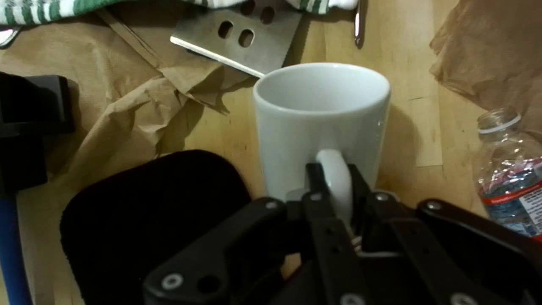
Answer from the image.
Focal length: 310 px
Report the point-to-point distance between pixel (x=132, y=88) and the mug located at (x=296, y=140). Write numbers in words.

Sixteen centimetres

The mug located at (x=296, y=140) and pixel (x=186, y=119): which is further from the camera?

Pixel (x=186, y=119)

How far back from the lens is pixel (x=63, y=264)? Write numbers in words.

Twenty-six centimetres

If you measured from the camera, would pixel (x=302, y=70) or pixel (x=132, y=88) be closer?

Pixel (x=302, y=70)

What distance is pixel (x=130, y=34) from the camera at? Write numbers in words.

Twenty-five centimetres

What is the distance between pixel (x=186, y=119) and pixel (x=63, y=264), measured point to point? Write numbers in words.

Sixteen centimetres

Between pixel (x=247, y=209) and pixel (x=130, y=34), how far is it? Write numbers in words.

Twenty centimetres

